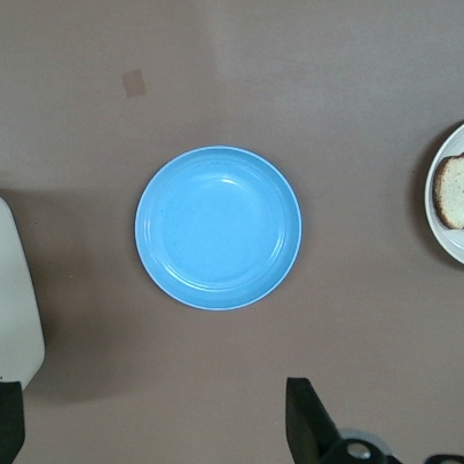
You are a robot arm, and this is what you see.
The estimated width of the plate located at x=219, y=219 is 19.7 centimeters.
